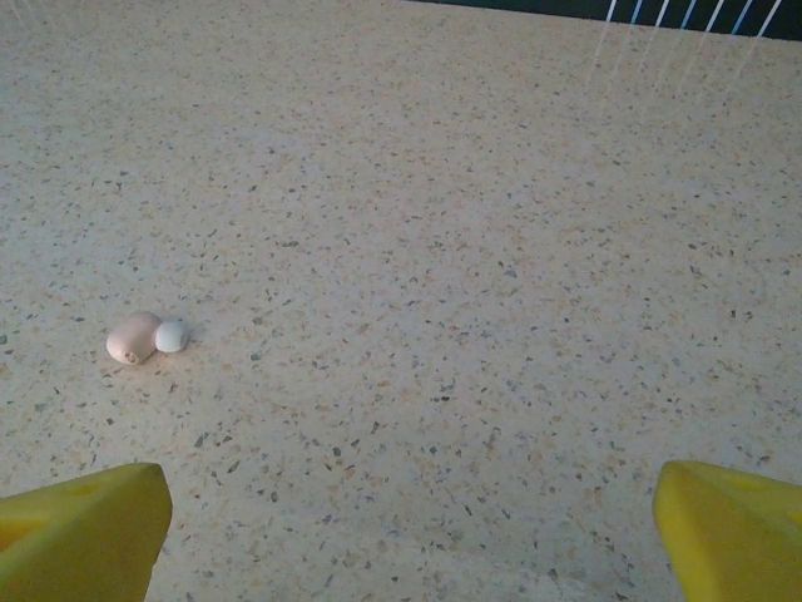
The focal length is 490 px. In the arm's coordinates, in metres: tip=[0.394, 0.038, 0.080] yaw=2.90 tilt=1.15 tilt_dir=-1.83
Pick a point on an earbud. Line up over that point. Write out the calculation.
Earbud: at (135, 340)
Where the gripper would land: (402, 567)
Gap right in the picture ~ -0.100 m
Gap up in the picture ~ 0.073 m
Picture right, in the arm's axes = (cos(yaw), sin(yaw)) = (cos(2.90), sin(2.90)) = (-0.971, 0.239)
Picture up, in the arm's axes = (-sin(yaw), cos(yaw)) = (-0.239, -0.971)
Move = gap right * picture right + gap up * picture up = -0.100 * (-0.971, 0.239) + 0.073 * (-0.239, -0.971) = (0.080, -0.095) m
Goal = tip + move = (0.394, 0.038) + (0.080, -0.095) = (0.474, -0.057) m
Distance to move = sqrt(0.080**2 + (-0.095)**2) = 0.124 m
Lined up before moving (within 0.02 m)? 0.124 >= 0.02, so no
